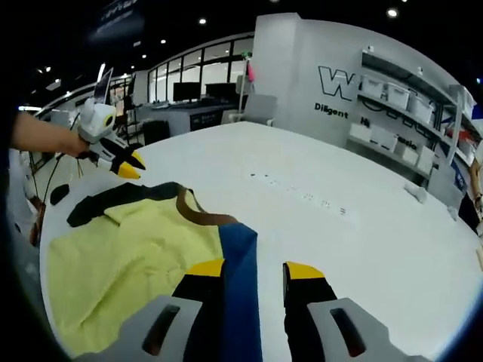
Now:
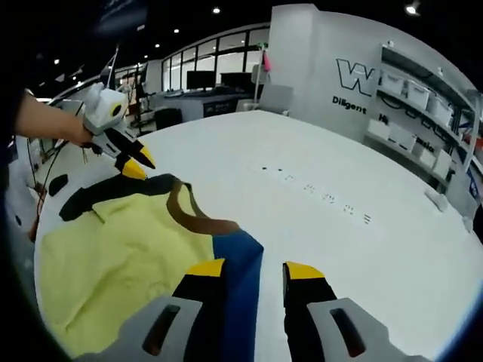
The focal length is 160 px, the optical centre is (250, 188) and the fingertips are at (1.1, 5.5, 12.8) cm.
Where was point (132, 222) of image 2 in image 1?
[145, 223]
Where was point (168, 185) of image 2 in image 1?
[174, 191]
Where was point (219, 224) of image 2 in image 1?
[220, 218]
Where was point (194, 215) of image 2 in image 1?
[200, 212]
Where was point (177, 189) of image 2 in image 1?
[183, 193]
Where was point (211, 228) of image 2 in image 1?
[215, 221]
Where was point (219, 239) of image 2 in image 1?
[223, 229]
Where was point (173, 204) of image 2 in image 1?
[182, 204]
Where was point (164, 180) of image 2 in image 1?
[169, 187]
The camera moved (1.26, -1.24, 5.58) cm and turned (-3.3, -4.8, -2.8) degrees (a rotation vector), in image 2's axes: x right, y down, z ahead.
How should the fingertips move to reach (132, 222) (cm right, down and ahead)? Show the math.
In image 1: (145, 223)
Lens distortion: too large to triangulate
Depth by eye ≈ 18.0 cm
Right of the camera ≈ -17.0 cm
Down from the camera ≈ 4.8 cm
From the fingertips = (right, down, depth) - fingertips = (-17.0, 4.8, 18.0) - (1.1, 5.5, 12.8) = (-18.1, -0.7, 5.2) cm
If I closed now, would that point be between the fingertips? no
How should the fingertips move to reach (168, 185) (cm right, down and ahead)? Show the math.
In image 1: (174, 191)
Lens distortion: small
With the camera's turn undone = (174, 191) rotated by (3.3, 4.8, 2.8) degrees = (190, 179)
Parallax in x = 190 - 168 = 22 px
Pixels from centre = 190 - 250 = -60 px
Depth = (focal length × move right - pixels from centre × move ahead) / parallax = (160 × 1.26 - (-60) × 5.58) / 22 = (201.6 - (-334.8)) / 22 = 536.4 / 22 = 24.4 cm
Right of the camera ≈ -13.8 cm
Down from the camera ≈ -0.5 cm
From the fingertips = (right, down, depth) - fingertips = (-13.8, -0.5, 24.4) - (1.1, 5.5, 12.8) = (-14.9, -6.0, 11.6) cm
If I closed now, would that point be between the fingertips? no
